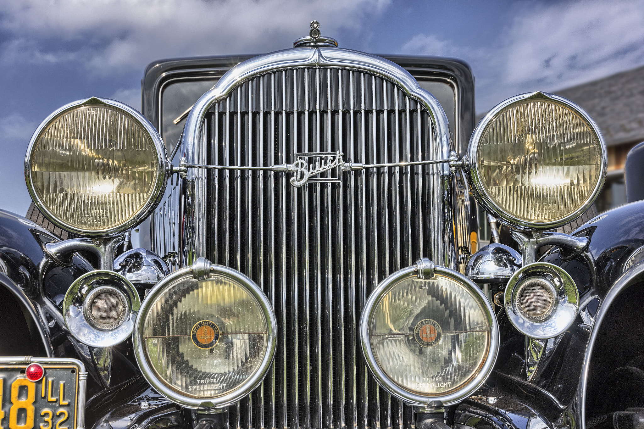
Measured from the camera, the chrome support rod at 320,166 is 155.8 cm away.
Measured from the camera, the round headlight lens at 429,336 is 140.1 cm away.
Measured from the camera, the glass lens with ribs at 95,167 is 142.4 cm away.
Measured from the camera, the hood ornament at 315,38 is 172.7 cm away.
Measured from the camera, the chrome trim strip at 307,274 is 153.6 cm away.
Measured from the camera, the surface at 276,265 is 155.2 cm away.
